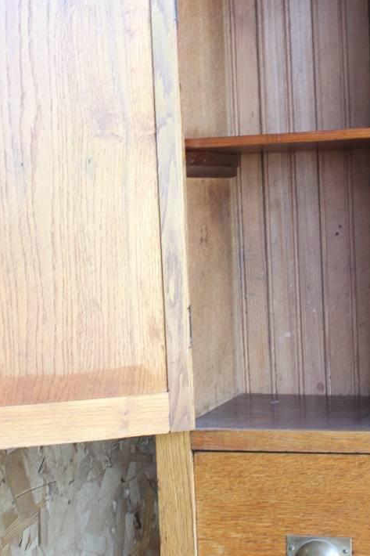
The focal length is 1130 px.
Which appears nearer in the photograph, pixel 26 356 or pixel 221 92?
pixel 26 356

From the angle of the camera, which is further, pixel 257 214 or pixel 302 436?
pixel 257 214

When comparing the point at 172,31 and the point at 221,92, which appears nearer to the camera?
the point at 172,31

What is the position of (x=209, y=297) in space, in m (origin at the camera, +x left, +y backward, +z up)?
(-0.04, -1.96, -0.03)

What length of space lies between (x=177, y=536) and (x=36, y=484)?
0.60 meters

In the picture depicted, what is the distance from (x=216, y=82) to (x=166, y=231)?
1.70 feet

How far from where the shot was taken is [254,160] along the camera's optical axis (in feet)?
6.96

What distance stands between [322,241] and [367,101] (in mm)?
265

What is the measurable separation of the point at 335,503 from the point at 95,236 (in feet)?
1.77

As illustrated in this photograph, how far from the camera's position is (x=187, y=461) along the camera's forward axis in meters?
1.75

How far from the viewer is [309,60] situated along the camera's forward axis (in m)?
2.08

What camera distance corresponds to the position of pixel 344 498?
1690 millimetres

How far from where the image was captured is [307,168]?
2103 millimetres

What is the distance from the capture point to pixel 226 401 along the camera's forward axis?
2.04 meters

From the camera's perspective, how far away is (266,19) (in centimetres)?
209

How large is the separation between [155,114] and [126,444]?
895mm

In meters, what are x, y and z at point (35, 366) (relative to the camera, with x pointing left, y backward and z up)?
(0.21, -1.59, -0.12)

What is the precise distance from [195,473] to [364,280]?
0.54m

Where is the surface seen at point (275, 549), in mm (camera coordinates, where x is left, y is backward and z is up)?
(-139, -1725, -415)

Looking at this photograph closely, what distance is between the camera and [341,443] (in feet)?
5.53

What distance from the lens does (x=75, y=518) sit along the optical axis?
89.6 inches
